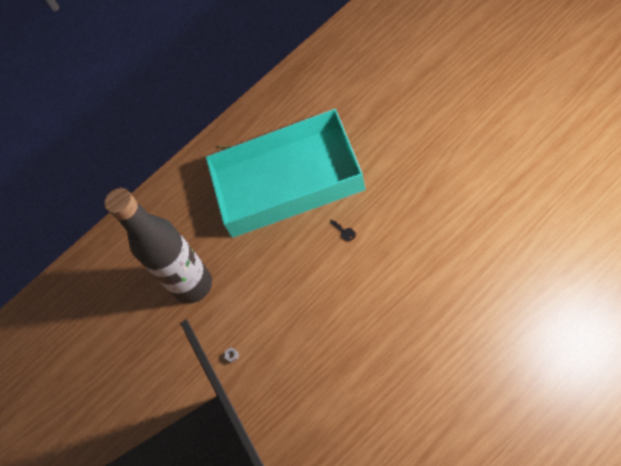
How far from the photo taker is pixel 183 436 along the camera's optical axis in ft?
2.50

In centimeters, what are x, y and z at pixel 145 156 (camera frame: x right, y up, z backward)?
(-50.3, 23.5, -191.5)

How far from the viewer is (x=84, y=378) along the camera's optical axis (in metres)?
0.83

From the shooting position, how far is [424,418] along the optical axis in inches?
28.89

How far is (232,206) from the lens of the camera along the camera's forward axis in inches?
36.06

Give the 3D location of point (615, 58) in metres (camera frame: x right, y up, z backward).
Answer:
(0.423, 0.241, -0.916)

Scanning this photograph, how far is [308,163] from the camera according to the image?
3.041 ft

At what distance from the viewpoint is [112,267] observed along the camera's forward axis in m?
0.91

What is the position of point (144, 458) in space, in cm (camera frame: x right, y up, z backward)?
(-20.5, -27.8, -75.7)

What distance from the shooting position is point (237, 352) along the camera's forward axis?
2.643 ft

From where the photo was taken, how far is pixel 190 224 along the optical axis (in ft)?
3.02

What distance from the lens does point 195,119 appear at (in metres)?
1.95
